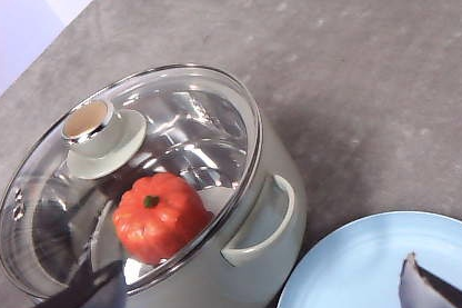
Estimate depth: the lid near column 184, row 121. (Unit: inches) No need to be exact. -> 20 in
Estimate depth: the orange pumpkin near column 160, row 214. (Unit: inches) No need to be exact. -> 16 in
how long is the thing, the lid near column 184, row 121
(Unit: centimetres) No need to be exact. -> 24 cm
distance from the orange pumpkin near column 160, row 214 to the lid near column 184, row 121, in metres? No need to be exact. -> 0.12 m
